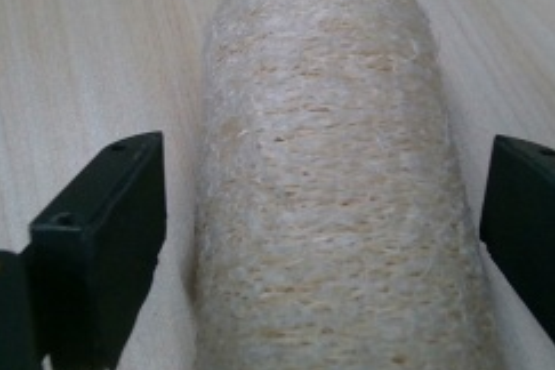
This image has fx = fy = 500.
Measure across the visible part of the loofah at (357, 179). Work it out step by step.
Physical size ≈ 4.2 cm
Edge pixels: (202, 179), (460, 179)
Size in pixels = 460 − 202 = 258 px
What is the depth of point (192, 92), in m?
0.13
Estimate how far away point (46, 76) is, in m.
0.13
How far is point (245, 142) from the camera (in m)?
0.08
